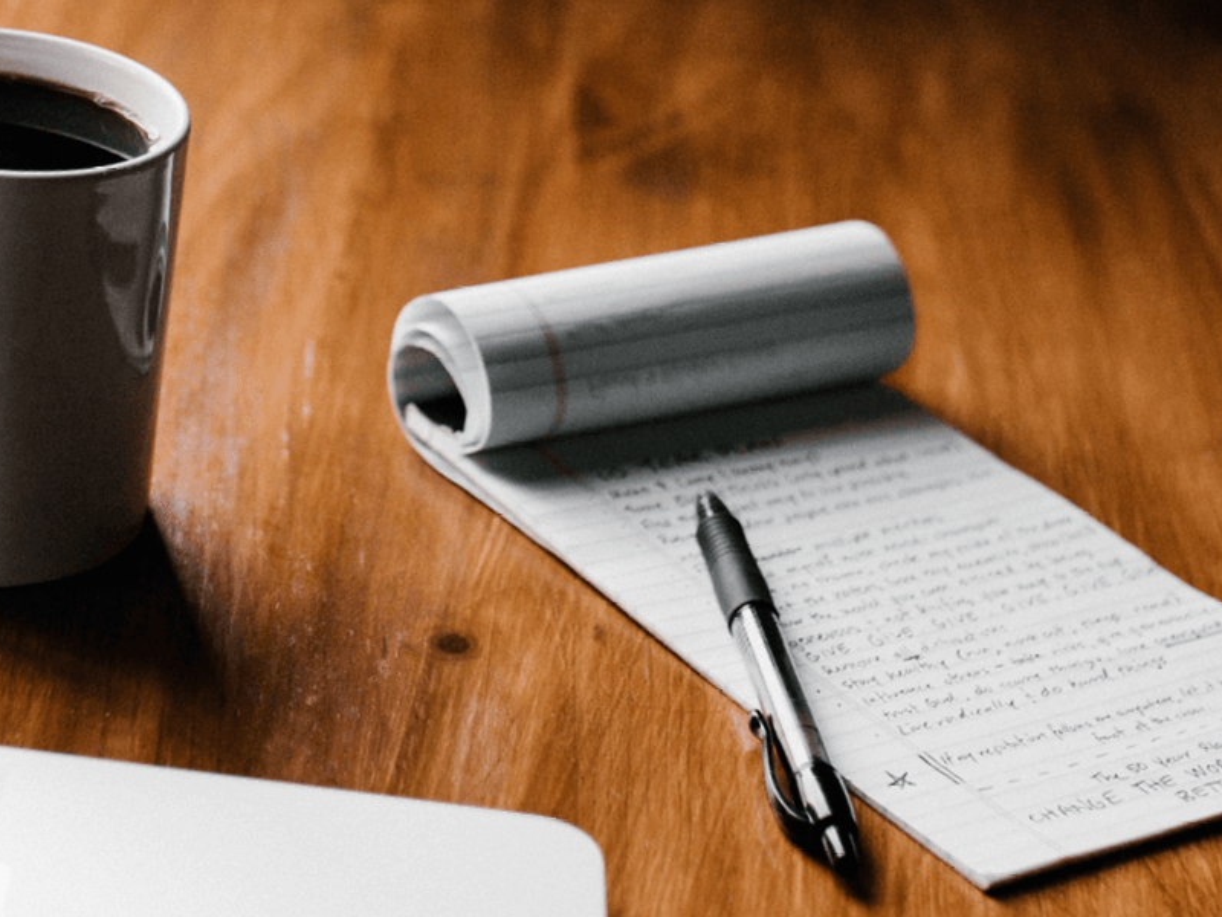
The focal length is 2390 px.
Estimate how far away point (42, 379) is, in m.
0.458
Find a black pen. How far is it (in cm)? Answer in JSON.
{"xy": [779, 694], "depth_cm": 48.8}
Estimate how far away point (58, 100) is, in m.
0.469
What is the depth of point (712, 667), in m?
0.509
